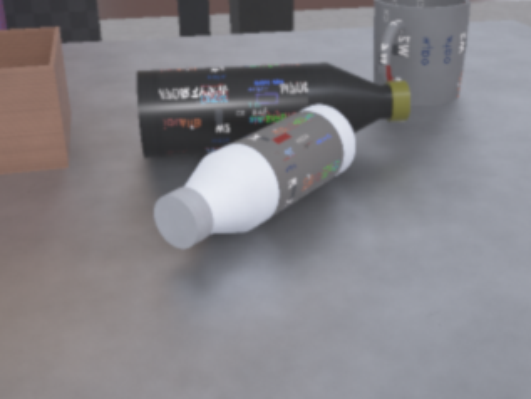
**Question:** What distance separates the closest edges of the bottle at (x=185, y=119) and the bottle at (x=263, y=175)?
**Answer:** 0.9 centimeters

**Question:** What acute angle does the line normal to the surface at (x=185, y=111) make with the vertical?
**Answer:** 71 deg

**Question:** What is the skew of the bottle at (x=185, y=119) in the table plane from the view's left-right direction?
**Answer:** 7 deg

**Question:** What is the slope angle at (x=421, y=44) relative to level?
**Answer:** 89 deg

